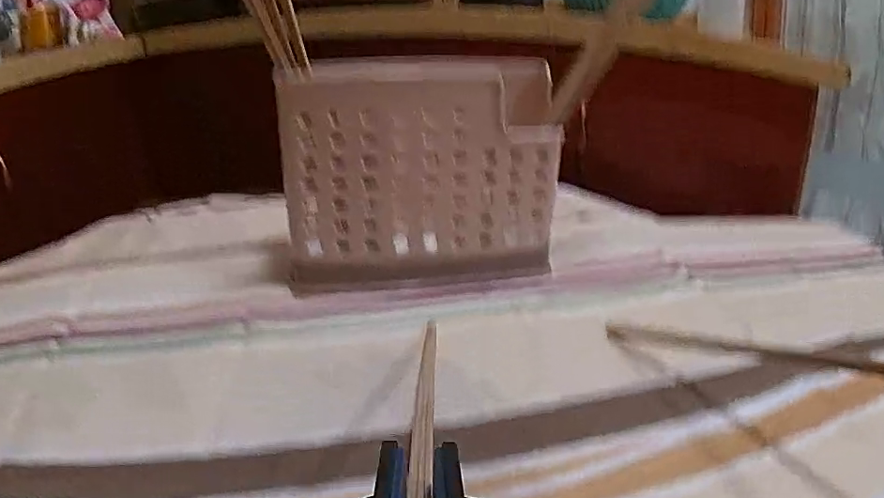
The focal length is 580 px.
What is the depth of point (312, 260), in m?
0.377
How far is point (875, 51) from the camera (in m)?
1.116
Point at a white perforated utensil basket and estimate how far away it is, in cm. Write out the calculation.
Position in the image: (421, 167)
Opposite edges: (283, 177), (560, 157)
Size in pixels = sqrt((560 - 283)^2 + (177 - 157)^2) = 278 px
True size: about 18.0 cm
Distance = focal length * true size / size in pixels = 580 * 18.0 / 278 = 37.6 cm
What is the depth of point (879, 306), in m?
0.378
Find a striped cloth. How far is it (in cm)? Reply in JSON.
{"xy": [103, 417], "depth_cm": 26.8}
